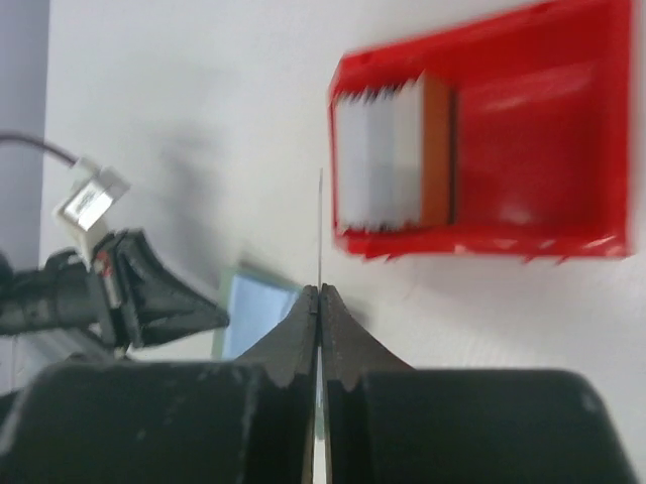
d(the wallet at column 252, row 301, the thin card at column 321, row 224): 10.5 centimetres.
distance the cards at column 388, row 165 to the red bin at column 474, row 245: 7.8 centimetres.
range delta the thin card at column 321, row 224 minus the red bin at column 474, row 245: 15.3 centimetres.
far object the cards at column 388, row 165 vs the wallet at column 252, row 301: The wallet.
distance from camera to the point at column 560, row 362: 27.1 centimetres.
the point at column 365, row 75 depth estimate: 23.9 centimetres.
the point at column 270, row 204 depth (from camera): 38.3 centimetres.
